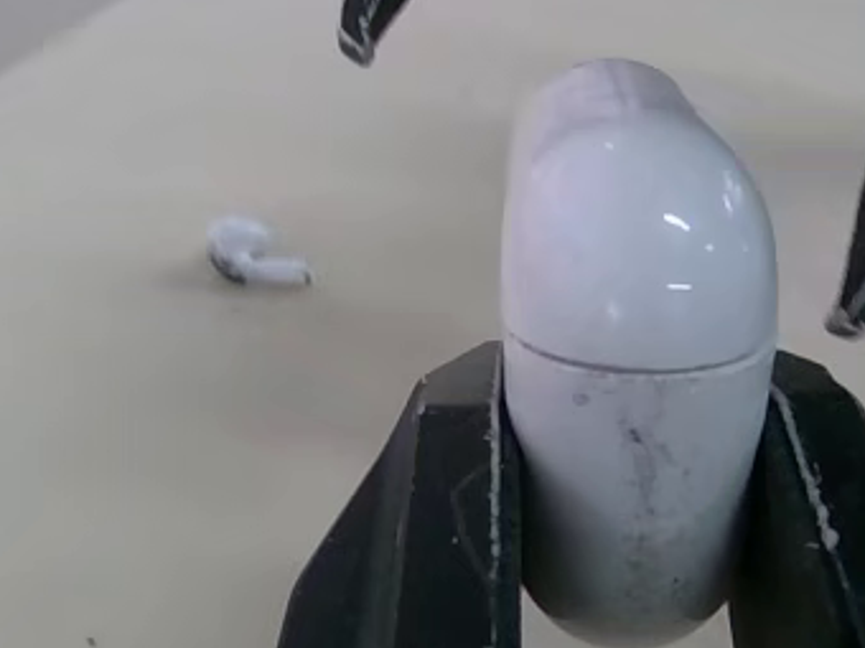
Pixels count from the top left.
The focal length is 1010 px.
In reality, the earbud case seen at x=634, y=339 is 19 mm wide.
Tip to tip, the earbud case seen at x=634, y=339 measures about 46 mm.
